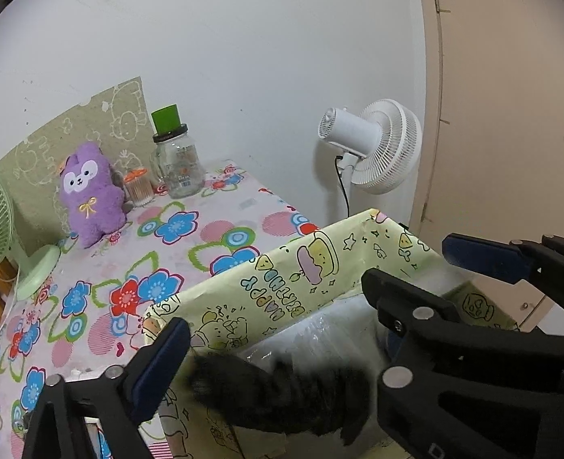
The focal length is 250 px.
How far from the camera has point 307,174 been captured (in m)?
0.80

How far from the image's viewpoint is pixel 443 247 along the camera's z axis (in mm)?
125

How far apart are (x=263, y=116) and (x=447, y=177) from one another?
83.7 cm

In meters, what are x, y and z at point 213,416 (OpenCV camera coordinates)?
(-0.046, 0.120, 0.124)

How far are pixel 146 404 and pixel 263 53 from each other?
701 mm

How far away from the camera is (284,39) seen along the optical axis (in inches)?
20.94

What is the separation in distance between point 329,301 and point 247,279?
90mm

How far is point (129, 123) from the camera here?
1.513ft

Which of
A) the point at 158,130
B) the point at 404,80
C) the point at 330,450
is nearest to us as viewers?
the point at 330,450

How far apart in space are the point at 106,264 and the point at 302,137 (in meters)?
0.62

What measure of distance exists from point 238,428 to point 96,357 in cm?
20.4

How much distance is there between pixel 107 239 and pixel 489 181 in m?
1.22

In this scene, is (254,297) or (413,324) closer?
(413,324)

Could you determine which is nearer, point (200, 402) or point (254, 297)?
point (200, 402)

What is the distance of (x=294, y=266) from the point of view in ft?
0.58

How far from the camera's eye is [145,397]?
5.7cm

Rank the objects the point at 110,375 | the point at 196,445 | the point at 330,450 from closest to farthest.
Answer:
1. the point at 110,375
2. the point at 196,445
3. the point at 330,450

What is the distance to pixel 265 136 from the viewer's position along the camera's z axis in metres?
0.66

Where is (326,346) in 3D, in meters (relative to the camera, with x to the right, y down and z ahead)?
(0.036, 0.096, 0.188)

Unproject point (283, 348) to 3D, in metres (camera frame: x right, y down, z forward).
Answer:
(0.001, 0.100, 0.194)

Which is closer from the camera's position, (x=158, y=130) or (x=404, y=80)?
(x=158, y=130)

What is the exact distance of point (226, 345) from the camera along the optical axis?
181mm

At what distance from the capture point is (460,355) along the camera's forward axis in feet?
0.16
